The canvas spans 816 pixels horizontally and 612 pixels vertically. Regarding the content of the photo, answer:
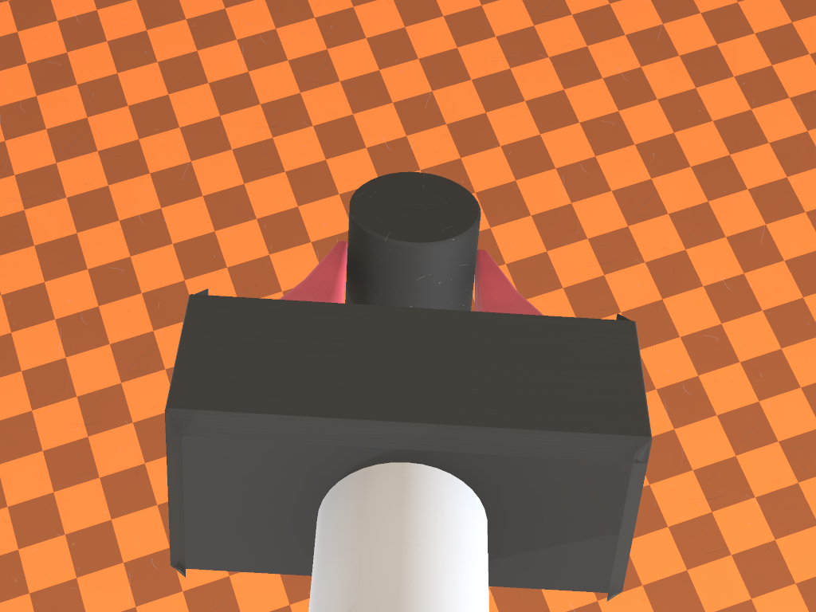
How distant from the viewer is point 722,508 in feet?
4.98

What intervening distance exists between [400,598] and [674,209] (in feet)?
4.28

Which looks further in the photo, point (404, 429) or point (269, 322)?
point (269, 322)

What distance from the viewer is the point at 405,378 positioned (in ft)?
1.48

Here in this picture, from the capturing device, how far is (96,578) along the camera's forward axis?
149.1cm

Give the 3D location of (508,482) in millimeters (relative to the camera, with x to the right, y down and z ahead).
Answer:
(26, 46, 441)

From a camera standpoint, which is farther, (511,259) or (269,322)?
(511,259)

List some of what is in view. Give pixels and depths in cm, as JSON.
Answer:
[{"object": "cylinder", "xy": [412, 243], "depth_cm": 51.7}]

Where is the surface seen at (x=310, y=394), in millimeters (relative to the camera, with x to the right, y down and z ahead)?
(-26, 23, 442)

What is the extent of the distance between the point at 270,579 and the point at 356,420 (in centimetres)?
108.1

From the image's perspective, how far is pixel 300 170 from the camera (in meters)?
1.68

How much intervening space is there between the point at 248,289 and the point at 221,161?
0.15 meters

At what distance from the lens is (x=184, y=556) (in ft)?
1.51

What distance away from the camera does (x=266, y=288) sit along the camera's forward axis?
1623 mm

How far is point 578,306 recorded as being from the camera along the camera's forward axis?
1.61 metres

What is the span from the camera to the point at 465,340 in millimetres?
464

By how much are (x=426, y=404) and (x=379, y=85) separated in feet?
4.31
